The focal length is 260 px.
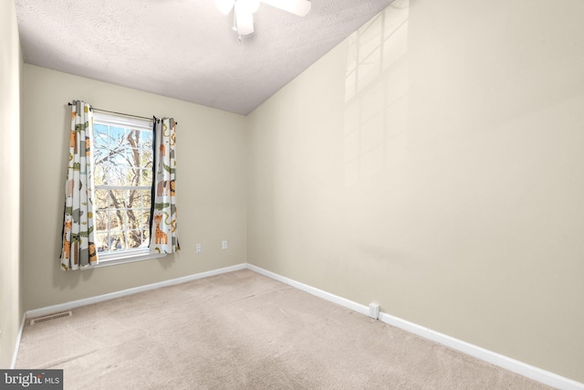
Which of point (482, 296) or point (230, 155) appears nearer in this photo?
point (482, 296)

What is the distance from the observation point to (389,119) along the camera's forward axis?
2.29 m

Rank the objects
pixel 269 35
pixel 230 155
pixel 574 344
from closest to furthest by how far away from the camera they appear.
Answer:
pixel 574 344 < pixel 269 35 < pixel 230 155

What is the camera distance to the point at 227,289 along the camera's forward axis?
3141mm

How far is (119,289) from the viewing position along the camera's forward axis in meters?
2.98

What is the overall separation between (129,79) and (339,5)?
2.29m

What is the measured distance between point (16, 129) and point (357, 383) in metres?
2.98

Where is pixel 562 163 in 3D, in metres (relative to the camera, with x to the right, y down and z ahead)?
(1.56, -0.18, 1.52)

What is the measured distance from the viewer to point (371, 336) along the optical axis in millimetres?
2096

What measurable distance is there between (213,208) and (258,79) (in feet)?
5.95

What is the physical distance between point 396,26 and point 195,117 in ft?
8.48

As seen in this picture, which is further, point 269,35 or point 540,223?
point 269,35

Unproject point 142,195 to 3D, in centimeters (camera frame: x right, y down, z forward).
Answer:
(-190, 0, 336)

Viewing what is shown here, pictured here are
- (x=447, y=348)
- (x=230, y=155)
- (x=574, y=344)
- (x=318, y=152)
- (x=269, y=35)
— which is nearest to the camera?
(x=574, y=344)

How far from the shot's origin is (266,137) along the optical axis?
12.1ft

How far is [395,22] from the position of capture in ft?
7.36

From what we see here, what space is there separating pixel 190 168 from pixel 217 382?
8.46ft

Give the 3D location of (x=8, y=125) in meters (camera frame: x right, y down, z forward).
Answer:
(-1.77, -0.43, 1.64)

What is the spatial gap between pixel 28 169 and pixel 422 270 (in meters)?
3.62

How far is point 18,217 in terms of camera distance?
2.16 meters

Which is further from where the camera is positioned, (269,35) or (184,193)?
(184,193)

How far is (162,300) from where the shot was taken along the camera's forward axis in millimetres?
2828

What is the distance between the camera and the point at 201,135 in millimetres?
3604
